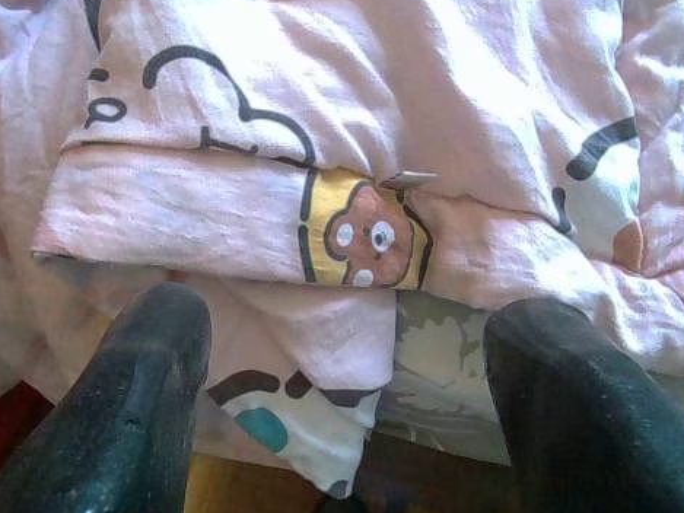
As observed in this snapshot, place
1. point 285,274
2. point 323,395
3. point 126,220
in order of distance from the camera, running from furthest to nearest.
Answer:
point 323,395 → point 285,274 → point 126,220

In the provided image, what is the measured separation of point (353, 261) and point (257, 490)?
0.487 m

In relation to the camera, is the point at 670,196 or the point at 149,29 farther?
the point at 670,196

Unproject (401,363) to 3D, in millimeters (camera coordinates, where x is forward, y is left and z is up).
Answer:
(295, -29, -54)

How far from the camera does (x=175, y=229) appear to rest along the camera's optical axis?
205mm

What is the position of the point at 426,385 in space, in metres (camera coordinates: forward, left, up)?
(0.300, -0.043, -0.066)

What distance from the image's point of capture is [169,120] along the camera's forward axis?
20.1cm

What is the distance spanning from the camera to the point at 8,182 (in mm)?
245

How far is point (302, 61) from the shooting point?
0.752ft

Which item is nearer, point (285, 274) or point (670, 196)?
point (285, 274)

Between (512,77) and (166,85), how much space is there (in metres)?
0.146

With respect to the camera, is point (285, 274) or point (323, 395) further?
point (323, 395)

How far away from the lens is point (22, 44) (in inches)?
10.02

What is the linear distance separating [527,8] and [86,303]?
9.14 inches

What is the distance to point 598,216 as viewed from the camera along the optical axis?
0.268 m

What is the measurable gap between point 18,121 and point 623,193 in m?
0.264

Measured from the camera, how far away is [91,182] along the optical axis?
19.7cm

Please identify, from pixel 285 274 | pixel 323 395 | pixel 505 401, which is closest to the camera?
pixel 505 401

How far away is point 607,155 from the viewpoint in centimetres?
27.2

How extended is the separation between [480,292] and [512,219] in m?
0.033

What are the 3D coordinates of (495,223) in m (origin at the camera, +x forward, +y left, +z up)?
(0.255, -0.064, 0.014)

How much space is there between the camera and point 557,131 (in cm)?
26.1

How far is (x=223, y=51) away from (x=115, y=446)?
0.593ft
